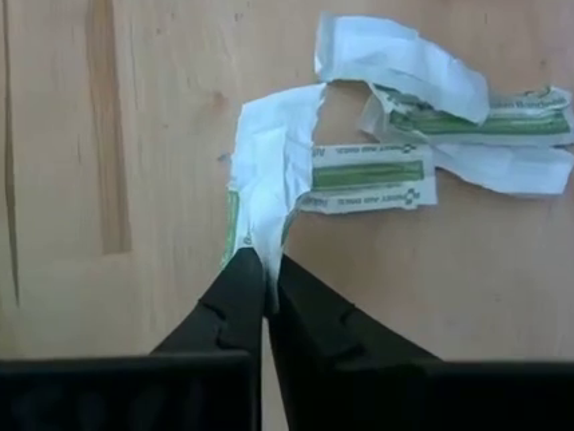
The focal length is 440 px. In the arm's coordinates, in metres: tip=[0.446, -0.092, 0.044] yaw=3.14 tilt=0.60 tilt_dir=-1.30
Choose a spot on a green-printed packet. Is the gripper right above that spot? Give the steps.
Green-printed packet: at (254, 236)
Going straight down, the gripper lands at: (277, 274)
Gap right in the picture ≈ -0.003 m
Gap up in the picture ≈ 0.009 m
Picture right, in the arm's axes = (cos(yaw), sin(yaw)) = (cos(3.14), sin(3.14)) = (-1.000, 0.002)
Picture up, in the arm's axes = (-sin(yaw), cos(yaw)) = (-0.002, -1.000)
Move = gap right × picture right + gap up × picture up = -0.003 × (-1.000, 0.002) + 0.009 × (-0.002, -1.000) = (0.003, -0.009) m
Goal = tip + move = (0.446, -0.092) + (0.003, -0.009) = (0.449, -0.101) m
Distance to move = √(0.003² + (-0.009)²) = 0.009 m
Lined up (within 0.02 m)? 0.009 < 0.02, so yes
